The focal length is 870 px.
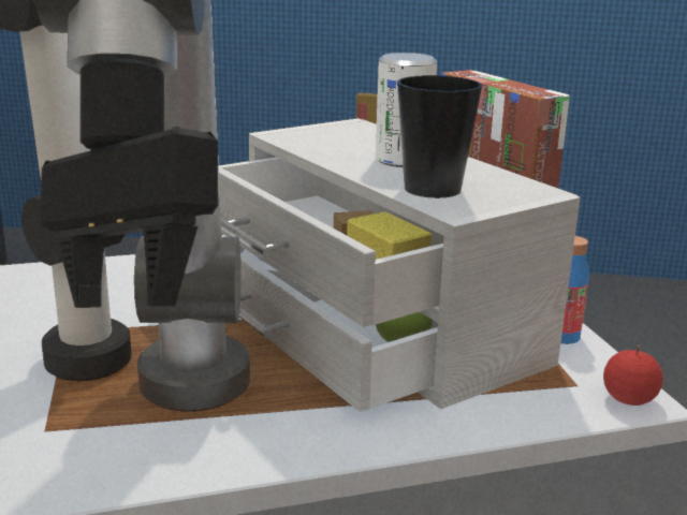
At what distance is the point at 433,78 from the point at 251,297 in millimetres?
326

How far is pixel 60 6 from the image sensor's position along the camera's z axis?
54.2 centimetres

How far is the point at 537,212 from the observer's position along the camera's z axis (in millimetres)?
884

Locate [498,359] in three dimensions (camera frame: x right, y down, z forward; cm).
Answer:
(16.6, 11.0, 92.7)

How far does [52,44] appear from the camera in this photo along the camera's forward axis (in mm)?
822

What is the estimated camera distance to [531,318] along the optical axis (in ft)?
3.070

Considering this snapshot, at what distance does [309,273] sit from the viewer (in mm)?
891

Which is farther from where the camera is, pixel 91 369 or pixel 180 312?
pixel 91 369

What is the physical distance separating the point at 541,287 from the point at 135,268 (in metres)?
0.423

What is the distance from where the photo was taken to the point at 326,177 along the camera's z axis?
3.268ft

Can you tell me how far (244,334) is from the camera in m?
1.045

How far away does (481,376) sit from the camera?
92.0 centimetres

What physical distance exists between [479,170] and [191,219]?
1.811 ft

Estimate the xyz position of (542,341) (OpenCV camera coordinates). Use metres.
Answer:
(0.221, 0.093, 0.961)

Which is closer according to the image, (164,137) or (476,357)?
(164,137)

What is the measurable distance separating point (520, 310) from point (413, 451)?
0.649ft

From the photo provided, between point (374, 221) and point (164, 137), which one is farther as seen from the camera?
point (374, 221)

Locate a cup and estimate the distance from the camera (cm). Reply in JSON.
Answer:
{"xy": [436, 132], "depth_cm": 86.8}
